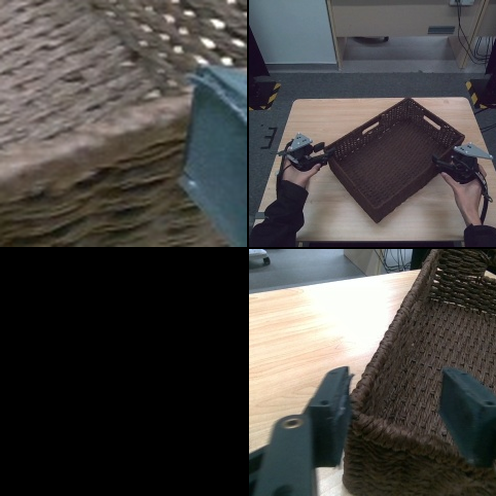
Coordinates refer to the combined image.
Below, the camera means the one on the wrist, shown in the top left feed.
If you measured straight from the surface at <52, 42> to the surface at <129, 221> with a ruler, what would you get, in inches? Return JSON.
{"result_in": 5.7}
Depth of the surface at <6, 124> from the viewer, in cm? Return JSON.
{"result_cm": 25.1}
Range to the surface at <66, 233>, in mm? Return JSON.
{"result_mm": 155}
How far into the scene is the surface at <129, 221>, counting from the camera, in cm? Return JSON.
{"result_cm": 16.9}
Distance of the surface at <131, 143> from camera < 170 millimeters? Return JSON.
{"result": true}
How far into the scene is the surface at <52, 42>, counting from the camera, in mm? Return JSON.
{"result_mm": 287}
